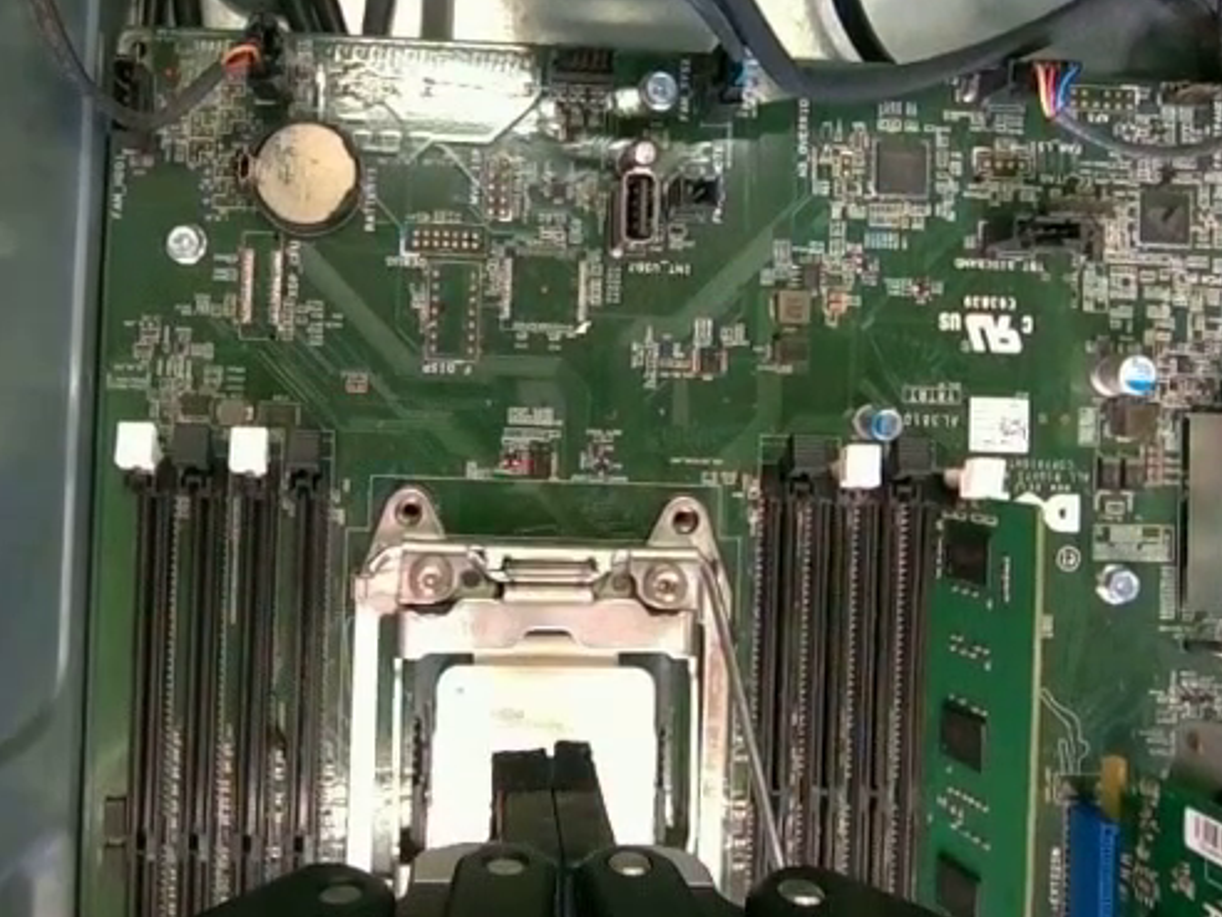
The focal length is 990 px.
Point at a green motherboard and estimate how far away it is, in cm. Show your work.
Position in the image: (562, 294)
Endpoints: (95, 498), (1193, 498)
Span in pixels = 1193 - 95 = 1098 px
Actual span ≈ 22.7 cm
Distance = focal length · actual span / span in pixels = 990 · 22.7 / 1098 = 20.5 cm
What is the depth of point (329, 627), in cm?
19.5
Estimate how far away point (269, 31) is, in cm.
18.5
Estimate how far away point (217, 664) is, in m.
0.193
